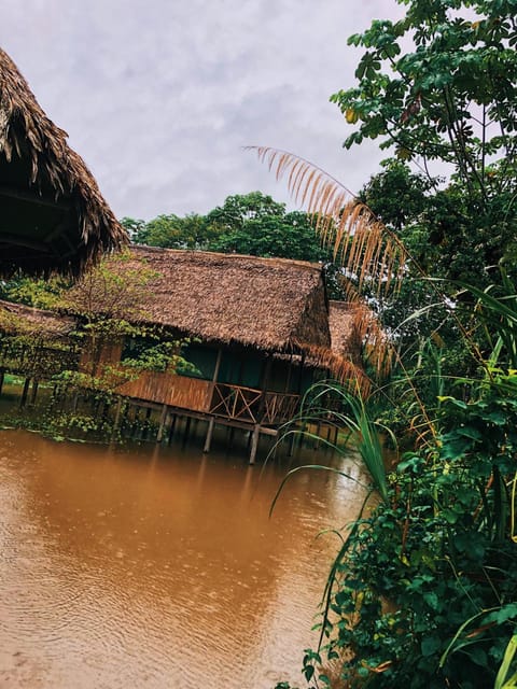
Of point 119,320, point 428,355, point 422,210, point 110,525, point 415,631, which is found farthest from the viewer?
point 119,320

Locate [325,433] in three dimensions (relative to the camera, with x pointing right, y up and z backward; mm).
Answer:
(2796, -3691, -18875)

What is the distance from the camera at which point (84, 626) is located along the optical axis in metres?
3.21

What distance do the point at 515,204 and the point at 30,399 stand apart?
41.7ft

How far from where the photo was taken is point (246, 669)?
3062 mm

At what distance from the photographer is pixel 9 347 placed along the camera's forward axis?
1070 centimetres

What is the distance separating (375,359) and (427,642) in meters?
1.35

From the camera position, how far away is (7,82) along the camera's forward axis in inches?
98.3

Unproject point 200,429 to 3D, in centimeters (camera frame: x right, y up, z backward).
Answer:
(-180, -263, -1416)

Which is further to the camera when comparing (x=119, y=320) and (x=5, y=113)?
(x=119, y=320)

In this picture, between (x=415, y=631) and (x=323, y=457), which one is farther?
(x=323, y=457)

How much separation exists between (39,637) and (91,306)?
7428 millimetres

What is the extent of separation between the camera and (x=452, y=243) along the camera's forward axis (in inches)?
225

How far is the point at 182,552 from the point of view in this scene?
478cm

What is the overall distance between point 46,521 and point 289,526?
3.12 m

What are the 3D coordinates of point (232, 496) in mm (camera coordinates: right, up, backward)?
(-421, -2430, -7246)

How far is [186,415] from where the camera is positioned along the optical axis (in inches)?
402

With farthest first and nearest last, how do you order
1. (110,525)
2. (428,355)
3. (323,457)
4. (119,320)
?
(323,457)
(119,320)
(110,525)
(428,355)

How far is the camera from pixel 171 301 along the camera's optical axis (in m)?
10.6

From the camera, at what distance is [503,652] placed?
149 centimetres

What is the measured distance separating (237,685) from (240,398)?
25.2ft

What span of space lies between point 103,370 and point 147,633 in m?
7.48

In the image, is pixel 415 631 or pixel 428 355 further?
pixel 428 355
